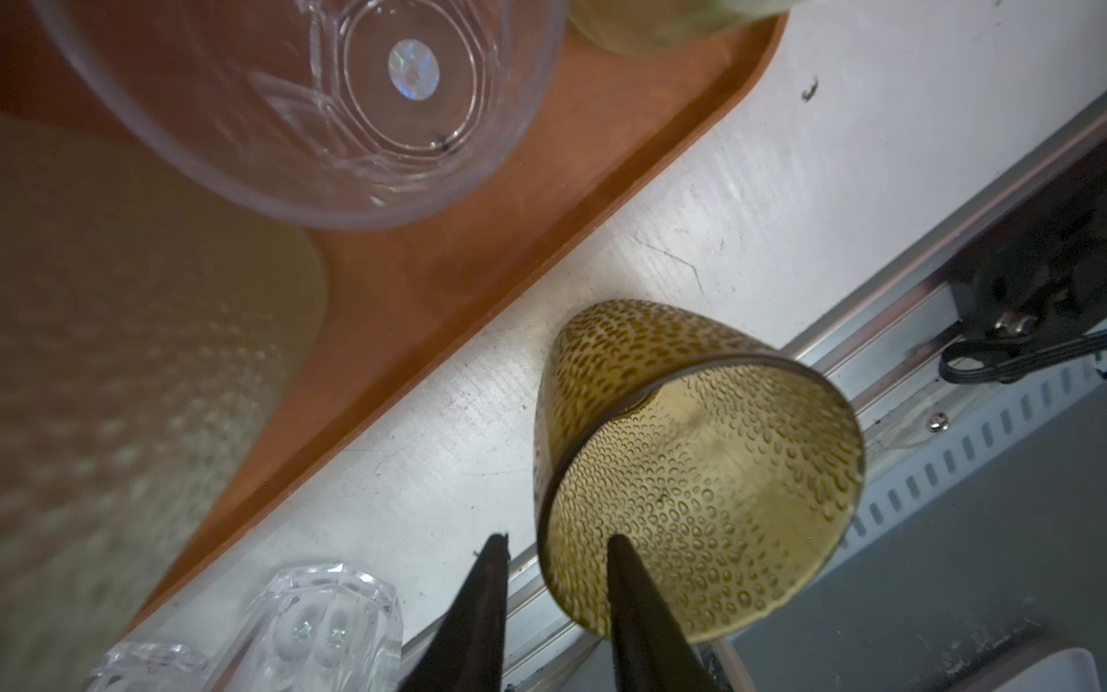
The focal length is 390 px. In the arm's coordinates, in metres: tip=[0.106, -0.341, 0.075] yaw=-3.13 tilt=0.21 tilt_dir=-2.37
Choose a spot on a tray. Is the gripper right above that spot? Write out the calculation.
Tray: at (424, 279)
Where the gripper would land: (552, 565)
Offset right in the picture ≈ -0.033 m
Offset up in the picture ≈ 0.055 m
Picture right, in the arm's axes = (cos(yaw), sin(yaw)) = (cos(-3.13), sin(-3.13)) = (-1.000, -0.012)
Picture up, in the arm's axes = (-sin(yaw), cos(yaw)) = (0.012, -1.000)
Move = offset right × picture right + offset up × picture up = -0.033 × (-1.000, -0.012) + 0.055 × (0.012, -1.000) = (0.034, -0.055) m
New position = tip + move = (0.106, -0.341) + (0.034, -0.055) = (0.140, -0.396) m
Length of the move = √(0.034² + (-0.055)²) = 0.065 m
Lined up (within 0.02 m)? 0.065 ≥ 0.02, so no
